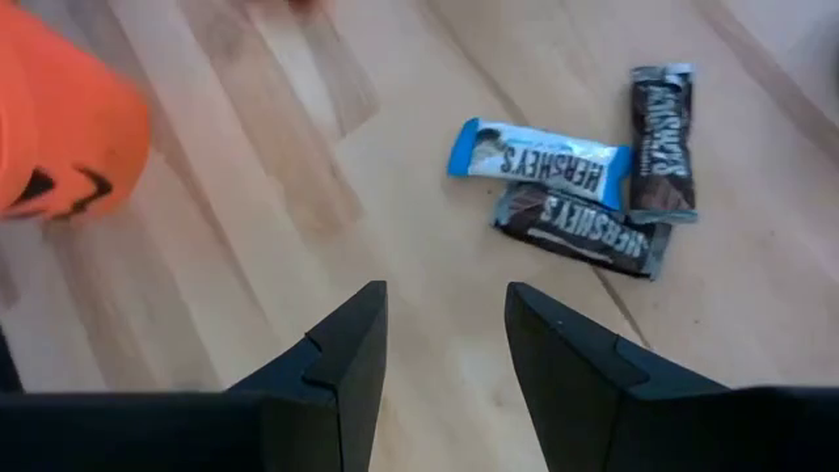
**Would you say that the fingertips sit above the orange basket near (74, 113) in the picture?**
No.

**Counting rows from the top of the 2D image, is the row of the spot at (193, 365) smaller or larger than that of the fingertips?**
Larger.

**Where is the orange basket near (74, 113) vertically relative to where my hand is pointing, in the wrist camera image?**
Up: 3.6 centimetres.

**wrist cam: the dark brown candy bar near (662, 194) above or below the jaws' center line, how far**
Up: 0.2 centimetres.

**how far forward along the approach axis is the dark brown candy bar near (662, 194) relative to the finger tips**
About 10.0 centimetres.

